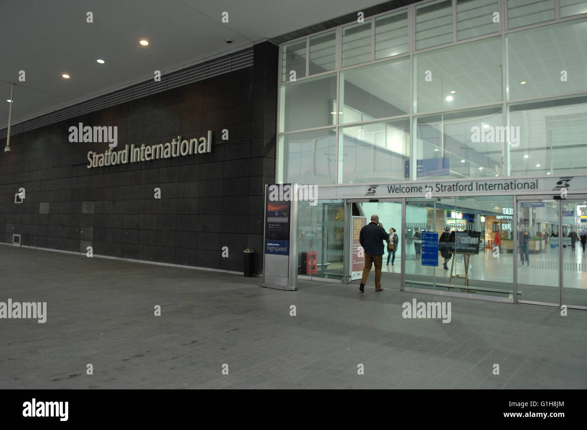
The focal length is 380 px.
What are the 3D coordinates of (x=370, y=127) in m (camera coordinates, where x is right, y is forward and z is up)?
(2.03, 9.92, 2.32)

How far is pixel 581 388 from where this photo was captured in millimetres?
3525

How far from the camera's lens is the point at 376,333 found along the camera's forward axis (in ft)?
17.6

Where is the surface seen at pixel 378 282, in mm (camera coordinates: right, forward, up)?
(1975, 8789, -1580)

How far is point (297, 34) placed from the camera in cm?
1101

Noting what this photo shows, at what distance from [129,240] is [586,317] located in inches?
553

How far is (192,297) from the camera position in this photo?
7801 mm

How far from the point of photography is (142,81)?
48.3ft

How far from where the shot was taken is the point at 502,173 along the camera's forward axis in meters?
8.01

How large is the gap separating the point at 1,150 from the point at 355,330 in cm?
2705

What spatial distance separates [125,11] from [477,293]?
11.2 meters

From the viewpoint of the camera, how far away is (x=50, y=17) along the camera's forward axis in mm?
10398

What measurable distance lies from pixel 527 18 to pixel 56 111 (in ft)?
66.4

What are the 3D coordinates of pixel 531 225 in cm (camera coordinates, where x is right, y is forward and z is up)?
(488, 773, -21)

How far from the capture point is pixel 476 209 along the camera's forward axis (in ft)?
27.3

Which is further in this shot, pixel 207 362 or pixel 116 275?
pixel 116 275

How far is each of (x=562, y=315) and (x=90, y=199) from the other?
56.3ft

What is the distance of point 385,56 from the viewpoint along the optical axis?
32.1ft
